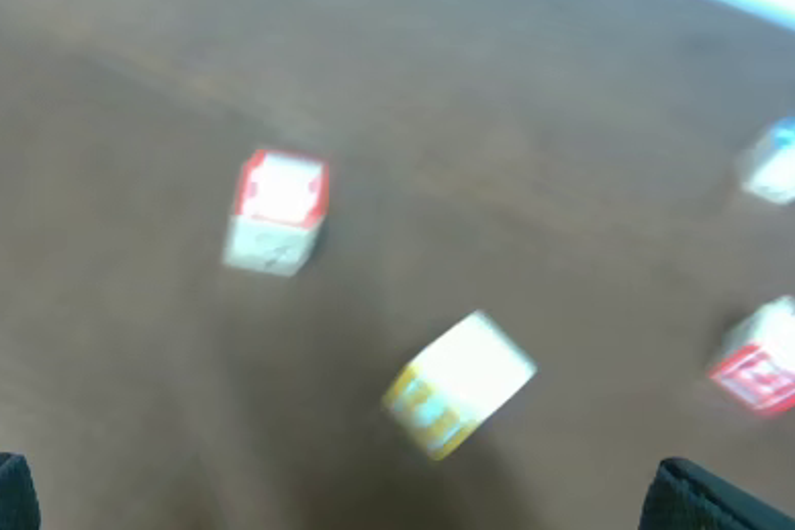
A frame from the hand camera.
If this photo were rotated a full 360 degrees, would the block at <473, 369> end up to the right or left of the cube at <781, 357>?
left
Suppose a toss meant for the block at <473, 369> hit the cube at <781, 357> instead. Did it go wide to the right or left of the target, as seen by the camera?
right
